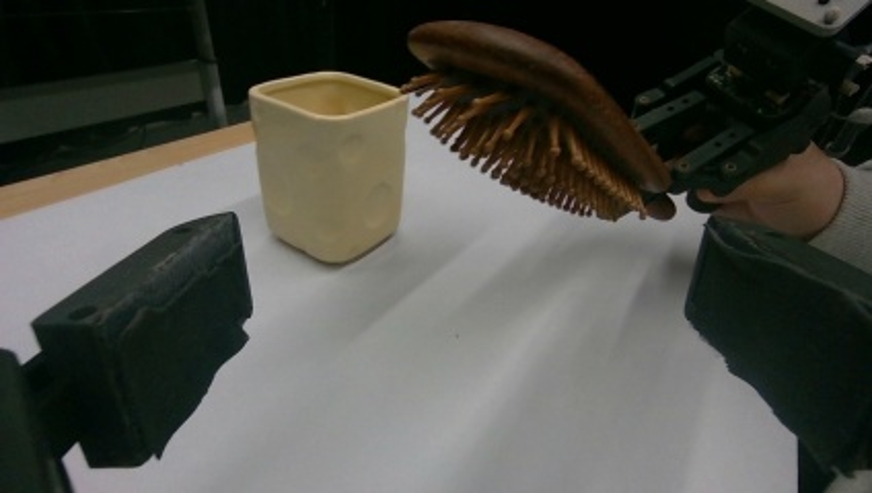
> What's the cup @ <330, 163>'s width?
~9.8 cm
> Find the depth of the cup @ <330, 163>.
~26.4 cm
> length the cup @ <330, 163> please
~13.9 cm
